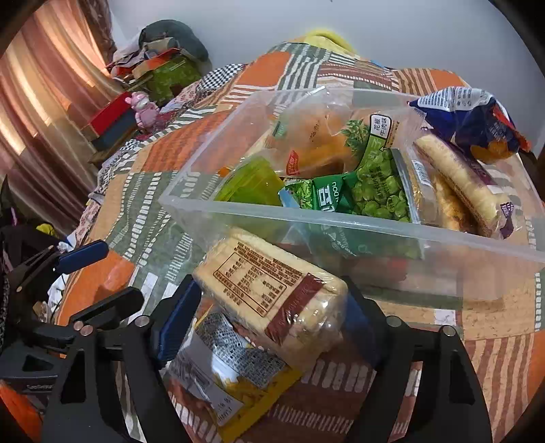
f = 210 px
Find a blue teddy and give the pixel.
I can't see the blue teddy here.
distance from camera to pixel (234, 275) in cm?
9.1 centimetres
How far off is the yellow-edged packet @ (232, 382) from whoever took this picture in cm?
8.9 centimetres
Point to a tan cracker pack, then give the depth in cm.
(273, 290), 8.3 centimetres
